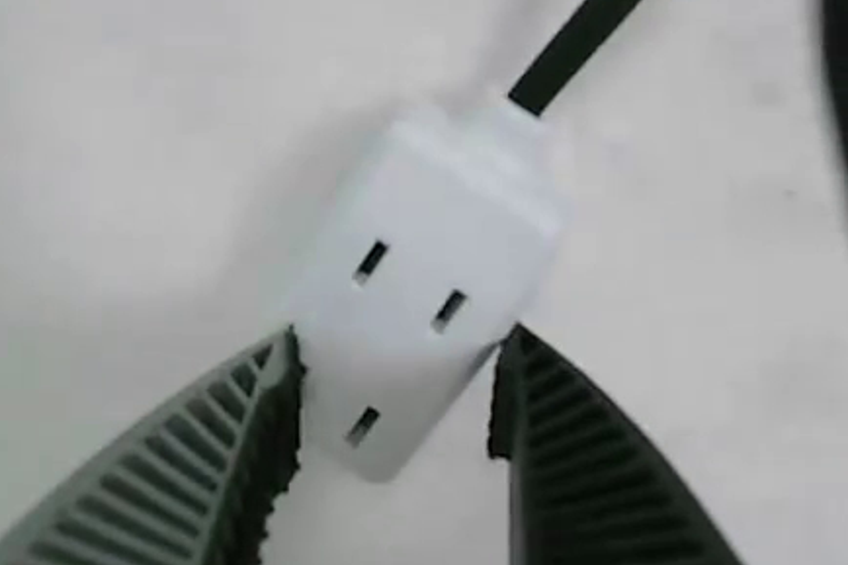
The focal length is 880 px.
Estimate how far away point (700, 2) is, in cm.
12.1
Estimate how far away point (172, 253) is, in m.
0.144
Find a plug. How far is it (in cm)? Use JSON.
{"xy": [432, 251], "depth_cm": 12.3}
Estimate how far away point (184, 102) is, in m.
0.135
